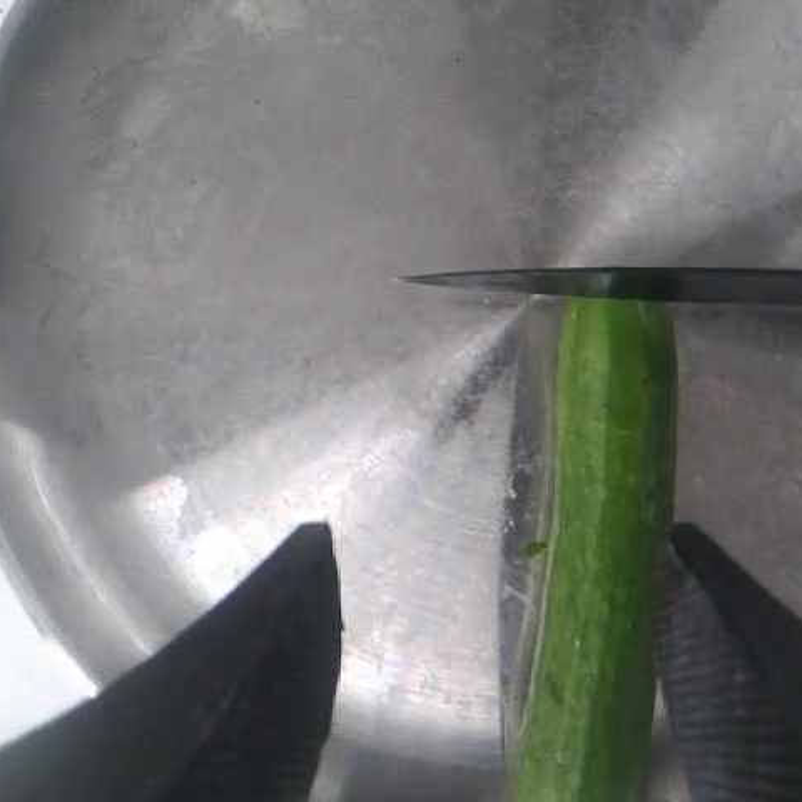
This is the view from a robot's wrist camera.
**I need to center on the vegetable near [600, 553]. Shift left or right?**
Right

**How far in front of the tool tip does the vegetable near [600, 553] sit along the approach axis, ignoring sideways offset, in millimeters? A rough figure will do. Say it as you would aloud.**
Thirty-five millimetres

